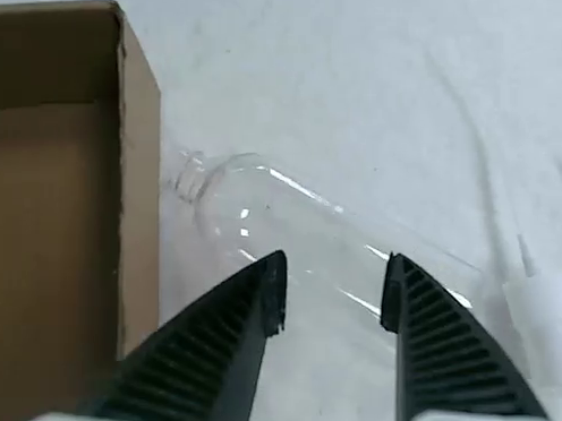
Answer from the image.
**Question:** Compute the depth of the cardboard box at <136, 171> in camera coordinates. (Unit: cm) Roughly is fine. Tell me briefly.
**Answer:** Roughly 17cm from the viewpoint.

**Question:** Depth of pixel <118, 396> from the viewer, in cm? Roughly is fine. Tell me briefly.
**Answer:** It's roughly 9cm from the lens.

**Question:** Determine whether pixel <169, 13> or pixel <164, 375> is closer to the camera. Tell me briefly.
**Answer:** Pixel <164, 375>, I think.

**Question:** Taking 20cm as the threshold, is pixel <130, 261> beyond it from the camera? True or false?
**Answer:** false

